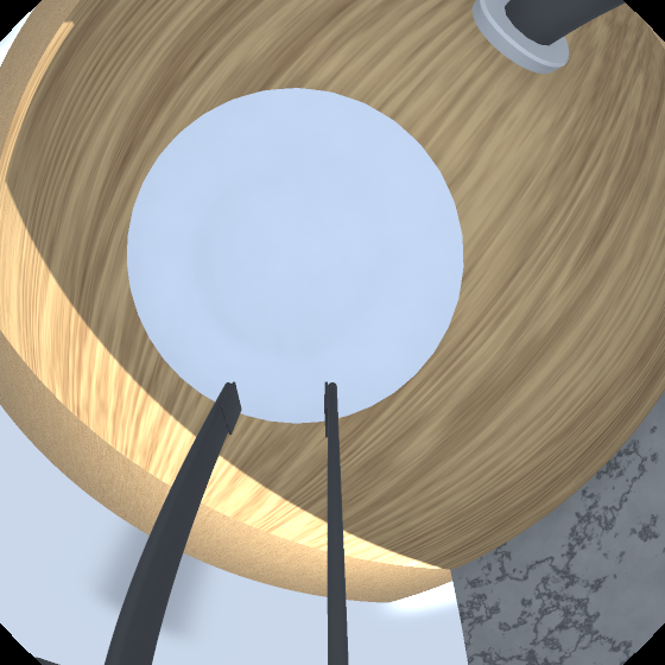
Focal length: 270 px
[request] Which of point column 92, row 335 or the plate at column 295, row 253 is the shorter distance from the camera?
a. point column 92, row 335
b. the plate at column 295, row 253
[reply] b
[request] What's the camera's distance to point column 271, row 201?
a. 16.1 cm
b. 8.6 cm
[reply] a
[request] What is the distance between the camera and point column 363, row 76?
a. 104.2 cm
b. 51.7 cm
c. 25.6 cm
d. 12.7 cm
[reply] d
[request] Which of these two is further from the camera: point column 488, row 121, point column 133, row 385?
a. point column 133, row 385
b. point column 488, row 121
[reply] a
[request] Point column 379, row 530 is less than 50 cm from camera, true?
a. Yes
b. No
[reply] a
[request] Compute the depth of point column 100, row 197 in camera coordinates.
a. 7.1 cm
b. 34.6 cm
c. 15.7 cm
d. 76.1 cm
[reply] c
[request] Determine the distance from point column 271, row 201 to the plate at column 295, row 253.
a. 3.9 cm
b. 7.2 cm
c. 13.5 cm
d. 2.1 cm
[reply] a
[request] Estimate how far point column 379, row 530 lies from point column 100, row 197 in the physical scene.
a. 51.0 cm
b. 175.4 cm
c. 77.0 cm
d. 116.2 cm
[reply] a
